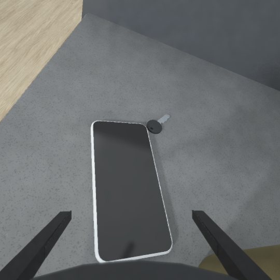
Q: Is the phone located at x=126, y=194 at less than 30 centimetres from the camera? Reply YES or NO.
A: YES
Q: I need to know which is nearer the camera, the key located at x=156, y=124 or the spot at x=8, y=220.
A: The spot at x=8, y=220 is closest.
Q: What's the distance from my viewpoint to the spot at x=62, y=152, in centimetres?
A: Estimated at 21 centimetres.
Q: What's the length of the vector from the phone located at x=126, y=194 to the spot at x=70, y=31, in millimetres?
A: Somewhere around 1726 millimetres.
